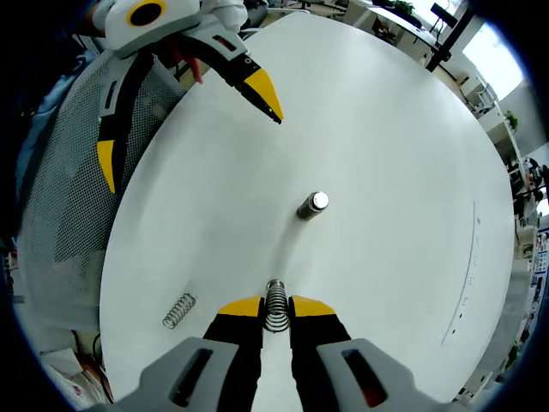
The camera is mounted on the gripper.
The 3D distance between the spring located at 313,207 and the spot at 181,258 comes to 6 inches.
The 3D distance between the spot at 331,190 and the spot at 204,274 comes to 6 inches.
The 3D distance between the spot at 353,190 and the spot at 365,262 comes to 3 inches.
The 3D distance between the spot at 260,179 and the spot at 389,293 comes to 8 inches.
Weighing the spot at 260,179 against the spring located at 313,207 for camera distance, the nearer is the spring located at 313,207.
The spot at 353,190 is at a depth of 7 inches.
